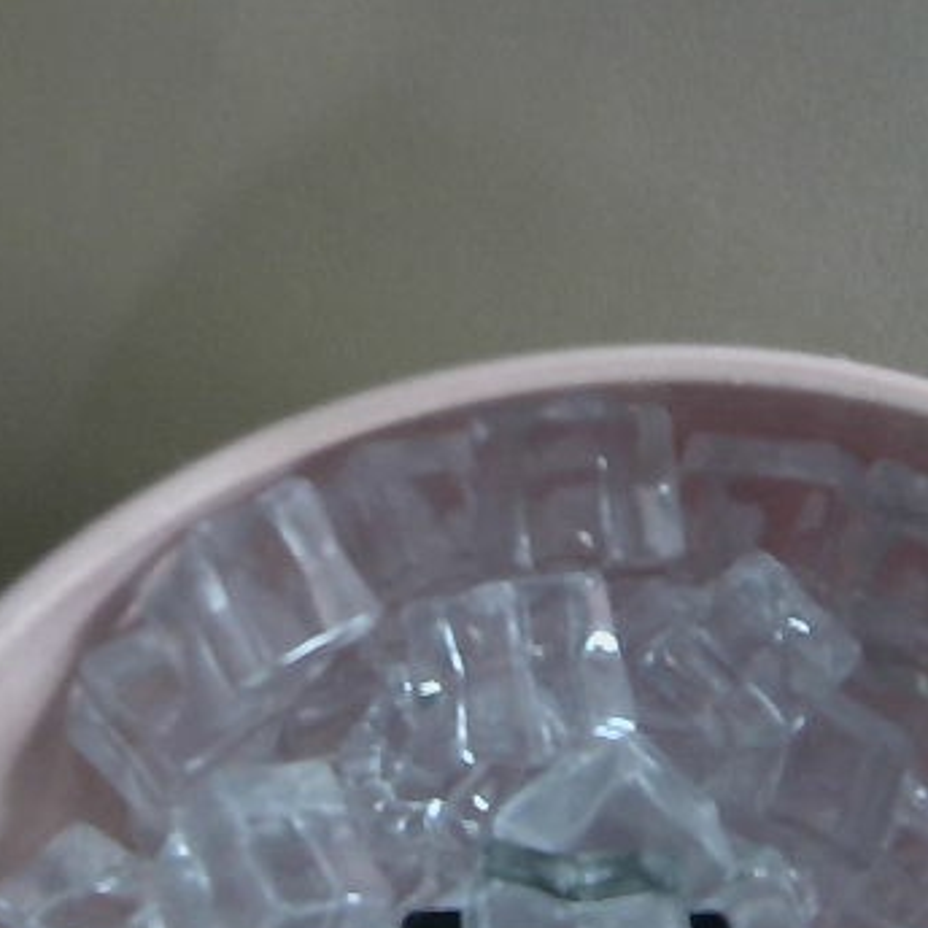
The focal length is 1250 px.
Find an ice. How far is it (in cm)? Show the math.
Pixel: (578, 476)
Opposite edges: (479, 487), (676, 479)
Size in the image = √((676 - 479)² + (487 - 479)²) = 197 px
True size ≈ 2.6 cm
Distance = focal length × true size / size in the image = 1250 × 2.6 / 197 = 16.5 cm
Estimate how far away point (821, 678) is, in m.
0.17
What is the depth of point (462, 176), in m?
0.22
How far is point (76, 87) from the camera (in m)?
0.21
